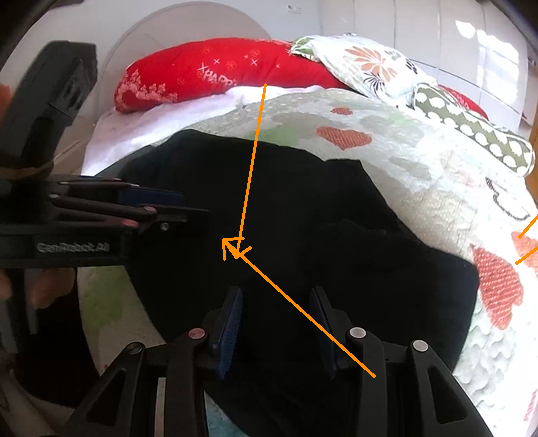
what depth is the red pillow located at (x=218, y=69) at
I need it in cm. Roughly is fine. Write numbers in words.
Sixty centimetres.
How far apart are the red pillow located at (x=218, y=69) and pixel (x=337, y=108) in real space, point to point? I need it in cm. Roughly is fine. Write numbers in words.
Forty-six centimetres.
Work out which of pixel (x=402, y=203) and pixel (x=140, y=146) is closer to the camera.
Pixel (x=402, y=203).
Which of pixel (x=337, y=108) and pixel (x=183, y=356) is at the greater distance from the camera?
Pixel (x=337, y=108).
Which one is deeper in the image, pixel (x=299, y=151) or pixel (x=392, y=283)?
Pixel (x=299, y=151).
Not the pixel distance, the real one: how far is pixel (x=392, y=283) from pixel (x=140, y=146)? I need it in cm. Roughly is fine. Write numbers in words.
Fifty centimetres.
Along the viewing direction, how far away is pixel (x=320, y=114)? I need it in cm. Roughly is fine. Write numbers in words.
Thirty-nine centimetres.
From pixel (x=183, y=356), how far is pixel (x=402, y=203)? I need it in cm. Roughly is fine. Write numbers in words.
Twenty-three centimetres.
